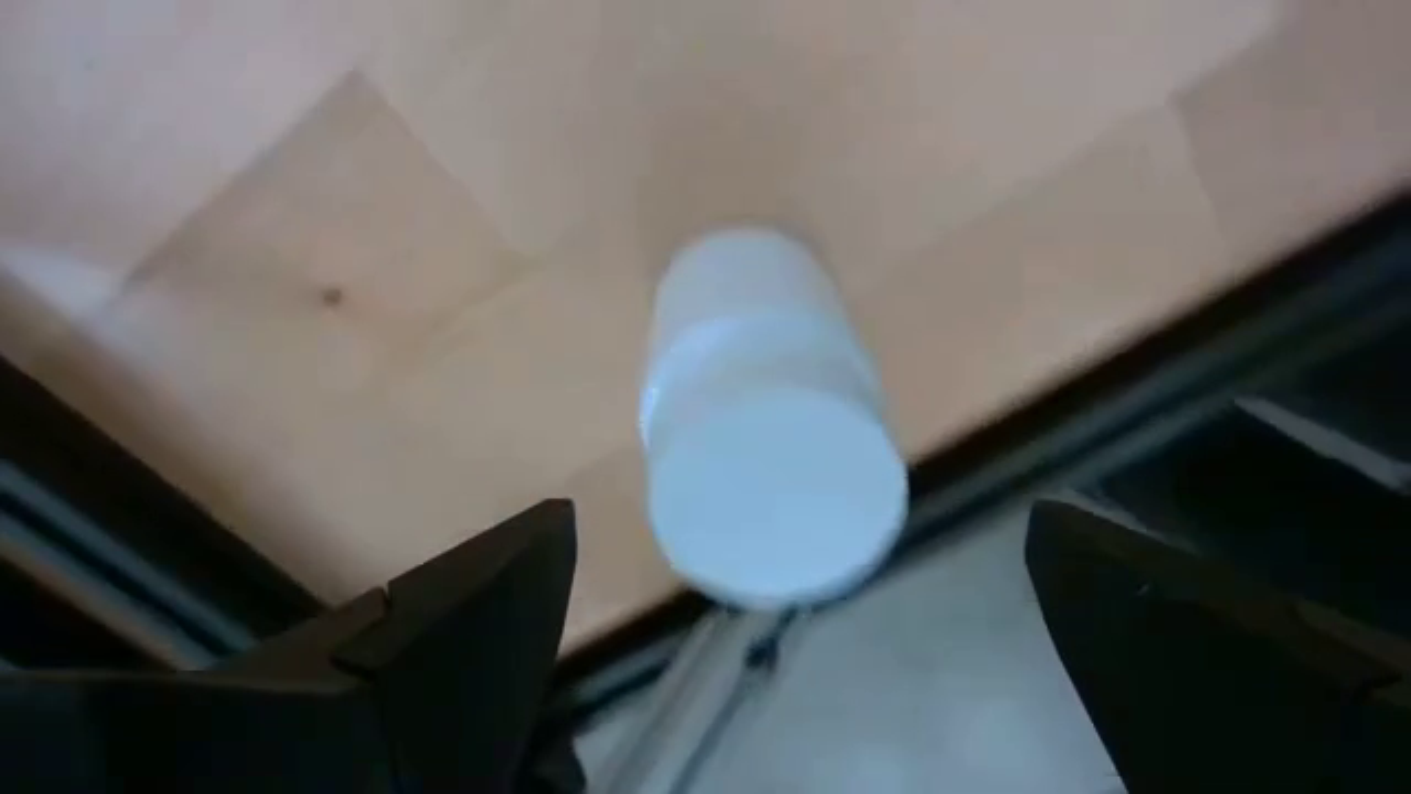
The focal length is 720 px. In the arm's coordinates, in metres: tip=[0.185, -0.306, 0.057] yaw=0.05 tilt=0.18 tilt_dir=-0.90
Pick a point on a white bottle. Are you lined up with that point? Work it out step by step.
White bottle: pixel (772, 431)
Going straight down, the gripper lands at: (778, 528)
Error right in the image ≈ -0.003 m
Error up in the image ≈ 0.021 m
Image right, in the arm's axes = (cos(yaw), sin(yaw)) = (cos(0.05), sin(0.05)) = (0.999, 0.050)
Image up, in the arm's axes = (-sin(yaw), cos(yaw)) = (-0.050, 0.999)
Move = error right × image right + error up × image up = -0.003 × (0.999, 0.050) + 0.021 × (-0.050, 0.999) = (-0.004, 0.021) m
Target = tip + move = (0.185, -0.306) + (-0.004, 0.021) = (0.181, -0.285) m
Distance to move = √((-0.004)² + 0.021²) = 0.021 m
Lined up (within 0.02 m)? 0.021 ≥ 0.02, so no
